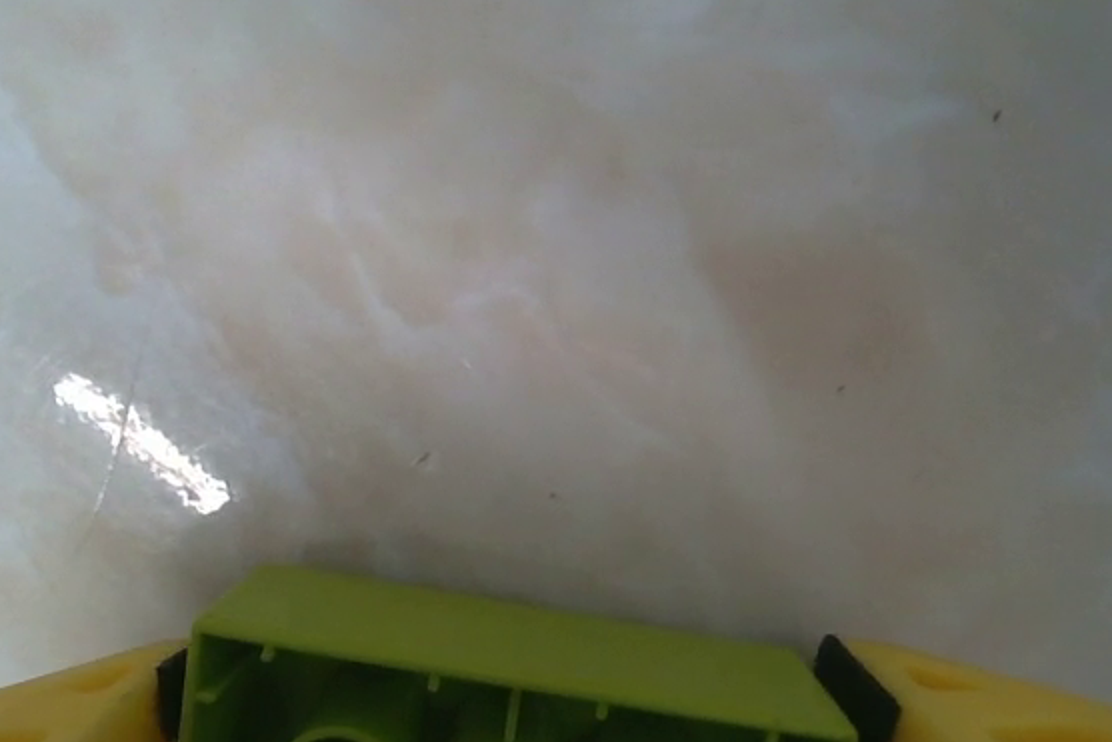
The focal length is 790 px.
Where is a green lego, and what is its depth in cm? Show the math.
Location: (367, 715)
Edges: (185, 710), (839, 710)
Apparent span = 839 − 185 = 654 px
Real span ≈ 6.5 cm
Distance from the camera = focal length × real span ÷ apparent span = 790 × 6.5 ÷ 654 = 7.9 cm
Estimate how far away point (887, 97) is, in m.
0.090
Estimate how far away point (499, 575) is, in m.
0.096
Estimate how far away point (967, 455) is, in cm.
9.2
